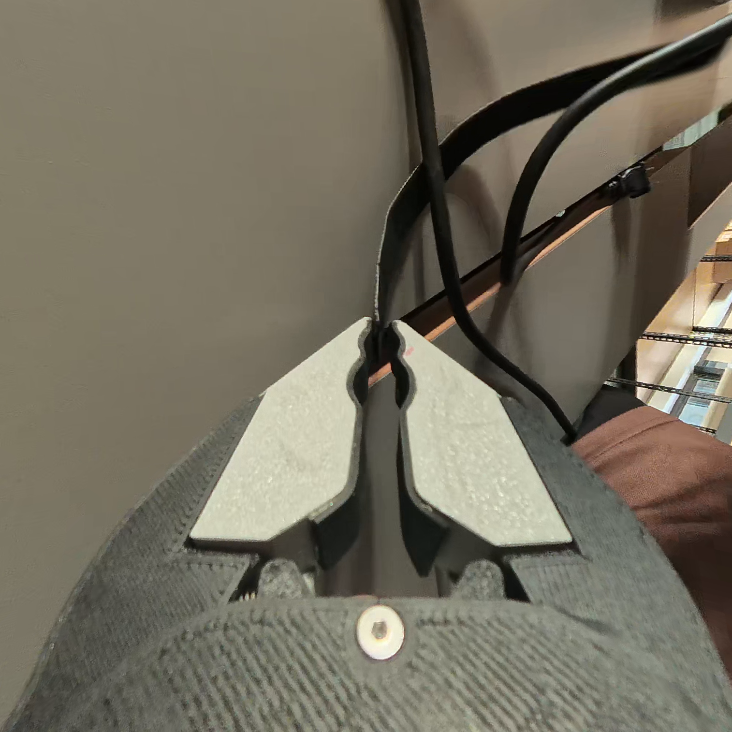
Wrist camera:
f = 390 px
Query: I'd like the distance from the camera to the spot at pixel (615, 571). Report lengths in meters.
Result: 0.059 meters
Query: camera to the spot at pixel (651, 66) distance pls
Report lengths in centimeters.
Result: 13.6 centimeters
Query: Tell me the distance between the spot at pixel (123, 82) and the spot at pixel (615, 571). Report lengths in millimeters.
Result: 156 millimeters
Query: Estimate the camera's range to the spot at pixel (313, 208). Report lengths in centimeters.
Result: 14.7 centimeters
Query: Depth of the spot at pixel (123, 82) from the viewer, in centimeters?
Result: 10.6 centimeters
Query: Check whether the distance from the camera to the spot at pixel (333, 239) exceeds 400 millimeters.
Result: no
